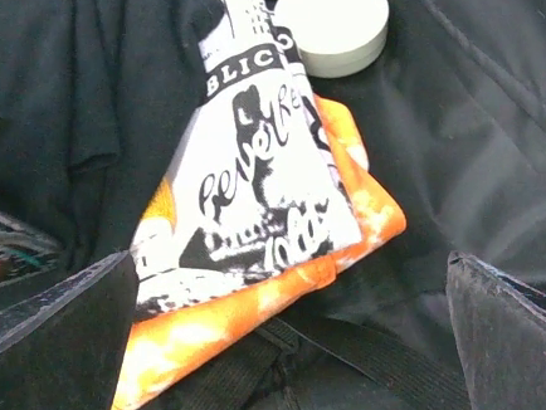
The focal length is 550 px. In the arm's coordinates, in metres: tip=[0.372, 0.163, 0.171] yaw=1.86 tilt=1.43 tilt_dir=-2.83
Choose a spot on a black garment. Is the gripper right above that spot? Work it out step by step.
Black garment: at (63, 24)
Going straight down, the gripper lands at: (325, 370)
Gap right in the picture ≈ -0.114 m
Gap up in the picture ≈ 0.143 m
Picture right, in the arm's axes = (cos(yaw), sin(yaw)) = (cos(1.86), sin(1.86)) = (-0.285, 0.958)
Picture up, in the arm's axes = (-sin(yaw), cos(yaw)) = (-0.958, -0.285)
Move = gap right × picture right + gap up × picture up = -0.114 × (-0.285, 0.958) + 0.143 × (-0.958, -0.285) = (-0.105, -0.150) m
New position = tip + move = (0.372, 0.163) + (-0.105, -0.150) = (0.267, 0.013) m
Distance to move = √((-0.105)² + (-0.150)²) = 0.183 m
Lined up (within 0.02 m)? 0.183 ≥ 0.02, so no
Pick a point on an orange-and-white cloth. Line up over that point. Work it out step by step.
Orange-and-white cloth: at (174, 341)
Going straight down, the gripper lands at: (325, 370)
Gap right in the picture ≈ -0.067 m
Gap up in the picture ≈ 0.010 m
Picture right, in the arm's axes = (cos(yaw), sin(yaw)) = (cos(1.86), sin(1.86)) = (-0.285, 0.958)
Picture up, in the arm's axes = (-sin(yaw), cos(yaw)) = (-0.958, -0.285)
Move = gap right × picture right + gap up × picture up = -0.067 × (-0.285, 0.958) + 0.010 × (-0.958, -0.285) = (0.010, -0.067) m
New position = tip + move = (0.372, 0.163) + (0.010, -0.067) = (0.382, 0.096) m
Distance to move = √(0.010² + (-0.067)²) = 0.068 m
Lined up before moving (within 0.02 m)? 0.068 ≥ 0.02, so no
